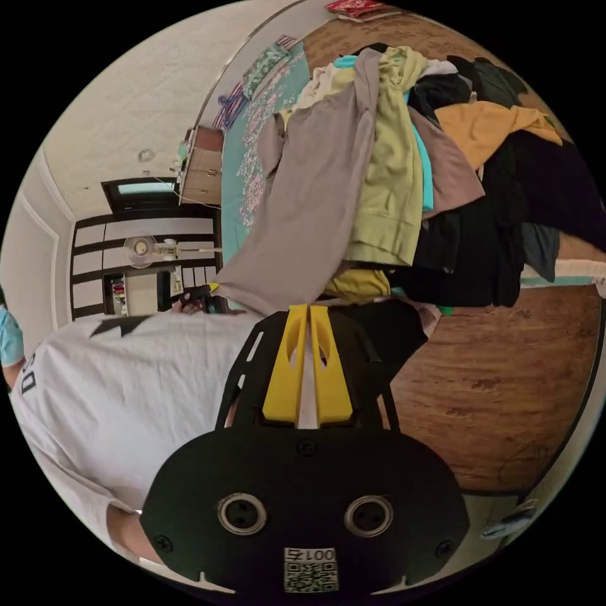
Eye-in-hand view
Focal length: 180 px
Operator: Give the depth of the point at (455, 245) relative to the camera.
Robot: 25.9 cm.
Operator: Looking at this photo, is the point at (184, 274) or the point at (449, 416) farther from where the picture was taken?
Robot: The point at (184, 274).
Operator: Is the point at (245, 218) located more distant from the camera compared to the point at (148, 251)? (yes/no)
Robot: No.
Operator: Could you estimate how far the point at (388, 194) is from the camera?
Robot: 30.5 cm.
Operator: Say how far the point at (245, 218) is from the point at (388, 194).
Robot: 87.4 cm.
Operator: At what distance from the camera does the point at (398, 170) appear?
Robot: 26.4 cm.
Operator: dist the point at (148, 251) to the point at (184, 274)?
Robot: 107.0 cm.
